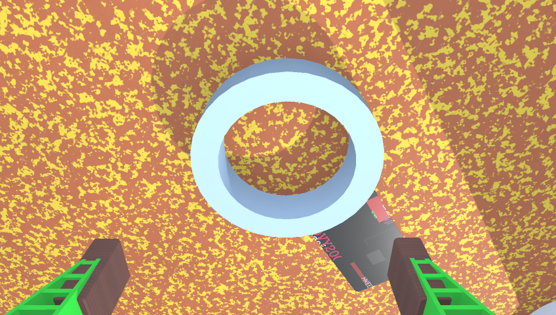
Measured in 3D, the distance from the point at (326, 120) to the card at (362, 244) is 10 cm.
The direct distance between the point at (478, 165) and the point at (431, 59) works out to 8 cm.
The camera sees the card at (362, 244) at a depth of 26 cm.
Measured from the camera, the point at (141, 228) is 25 cm away.
The range from the camera to the point at (229, 197) is 21 cm.
Along the depth axis, the point at (8, 268) lies beyond the point at (478, 165) by 5 cm.
The camera is separated from the point at (326, 120) by 21 cm.
Measured from the camera, the point at (223, 220) is 25 cm away.
